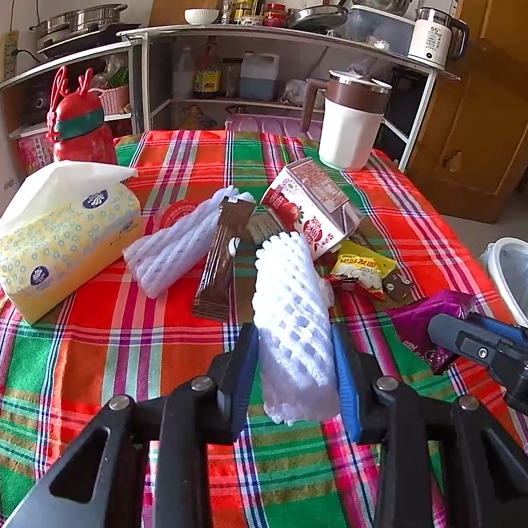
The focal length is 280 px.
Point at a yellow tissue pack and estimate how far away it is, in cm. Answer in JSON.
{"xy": [66, 237], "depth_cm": 15.1}
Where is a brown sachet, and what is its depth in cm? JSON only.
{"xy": [222, 259], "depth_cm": 18.7}
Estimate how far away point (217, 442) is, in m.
0.07
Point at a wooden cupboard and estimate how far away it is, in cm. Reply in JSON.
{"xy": [501, 105], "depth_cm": 91.2}
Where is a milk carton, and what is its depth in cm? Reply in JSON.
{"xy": [315, 209], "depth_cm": 21.0}
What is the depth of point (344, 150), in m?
0.36
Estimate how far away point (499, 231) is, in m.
1.41
